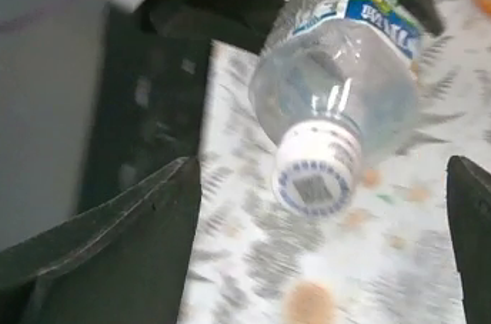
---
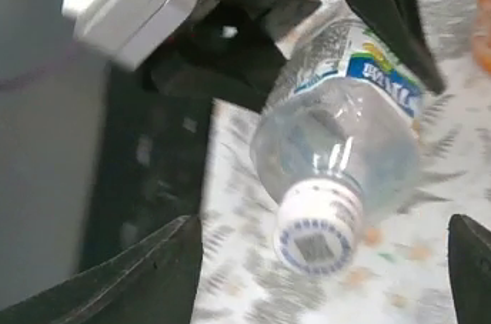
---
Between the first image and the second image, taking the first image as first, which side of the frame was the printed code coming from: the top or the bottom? the top
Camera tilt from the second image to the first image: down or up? down
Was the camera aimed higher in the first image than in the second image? no
